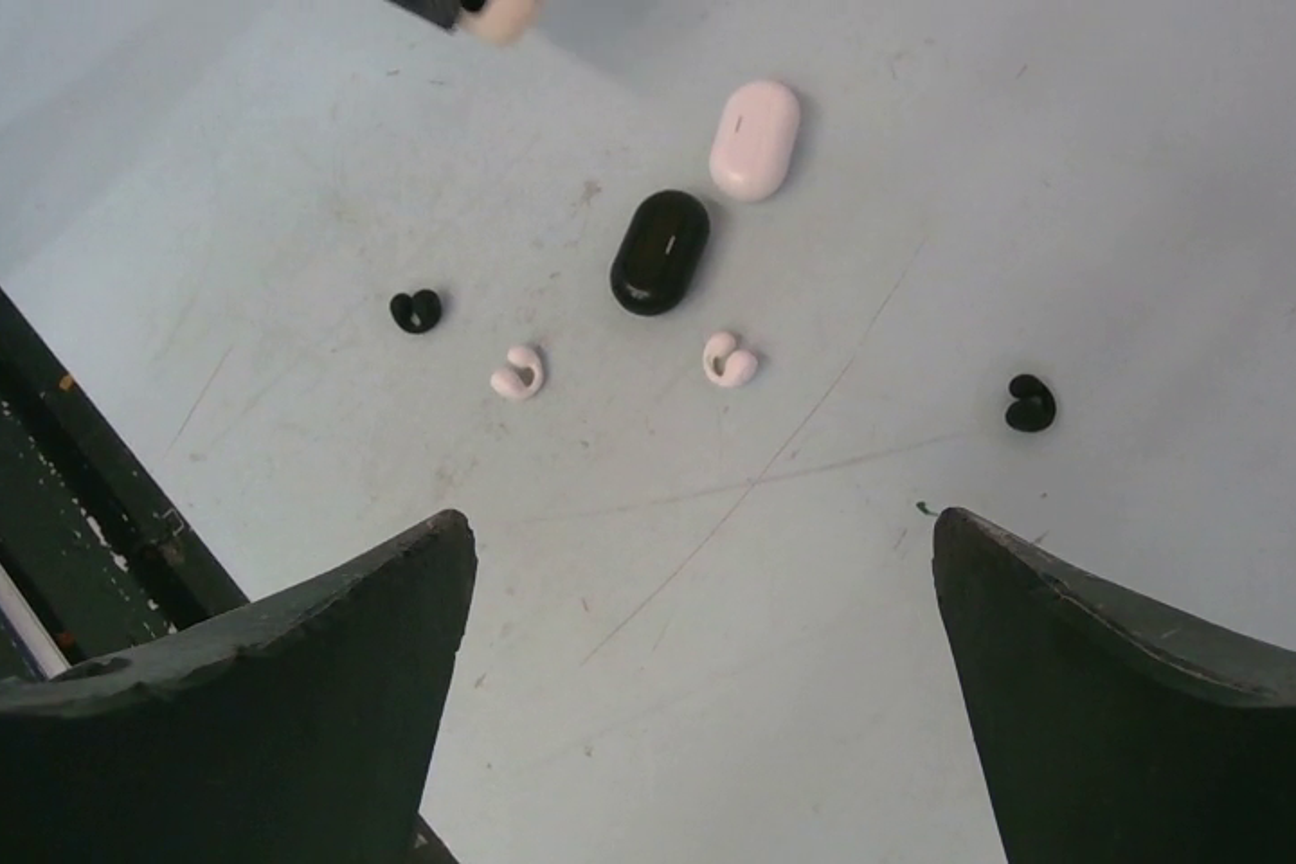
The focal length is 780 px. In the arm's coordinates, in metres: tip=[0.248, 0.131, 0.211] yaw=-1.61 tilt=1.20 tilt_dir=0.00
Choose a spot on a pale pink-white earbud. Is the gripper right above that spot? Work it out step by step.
Pale pink-white earbud: at (731, 364)
Going straight down, the gripper lands at: (757, 614)
Offset right in the image ~ -0.008 m
Offset up in the image ~ 0.114 m
Image right, in the arm's axes = (cos(yaw), sin(yaw)) = (cos(-1.61), sin(-1.61)) = (-0.039, -0.999)
Image up, in the arm's axes = (-sin(yaw), cos(yaw)) = (0.999, -0.039)
Move = offset right * image right + offset up * image up = -0.008 * (-0.039, -0.999) + 0.114 * (0.999, -0.039) = (0.114, 0.004) m
Goal = tip + move = (0.248, 0.131) + (0.114, 0.004) = (0.362, 0.135) m
Distance to move = sqrt(0.114**2 + 0.004**2) = 0.114 m
Lined up (within 0.02 m)? 0.114 >= 0.02, so no
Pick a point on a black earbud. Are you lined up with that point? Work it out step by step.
Black earbud: at (1032, 413)
Going straight down, the gripper lands at: (757, 614)
Offset right in the image ~ 0.125 m
Offset up in the image ~ 0.085 m
Image right, in the arm's axes = (cos(yaw), sin(yaw)) = (cos(-1.61), sin(-1.61)) = (-0.039, -0.999)
Image up, in the arm's axes = (-sin(yaw), cos(yaw)) = (0.999, -0.039)
Move = offset right * image right + offset up * image up = 0.125 * (-0.039, -0.999) + 0.085 * (0.999, -0.039) = (0.080, -0.128) m
Goal = tip + move = (0.248, 0.131) + (0.080, -0.128) = (0.328, 0.003) m
Distance to move = sqrt(0.080**2 + (-0.128)**2) = 0.151 m
Lined up (within 0.02 m)? 0.151 >= 0.02, so no
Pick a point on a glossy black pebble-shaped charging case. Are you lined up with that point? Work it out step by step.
Glossy black pebble-shaped charging case: at (656, 261)
Going straight down, the gripper lands at: (757, 614)
Offset right in the image ~ -0.042 m
Offset up in the image ~ 0.162 m
Image right, in the arm's axes = (cos(yaw), sin(yaw)) = (cos(-1.61), sin(-1.61)) = (-0.039, -0.999)
Image up, in the arm's axes = (-sin(yaw), cos(yaw)) = (0.999, -0.039)
Move = offset right * image right + offset up * image up = -0.042 * (-0.039, -0.999) + 0.162 * (0.999, -0.039) = (0.163, 0.036) m
Goal = tip + move = (0.248, 0.131) + (0.163, 0.036) = (0.411, 0.167) m
Distance to move = sqrt(0.163**2 + 0.036**2) = 0.167 m
Lined up (within 0.02 m)? 0.167 >= 0.02, so no
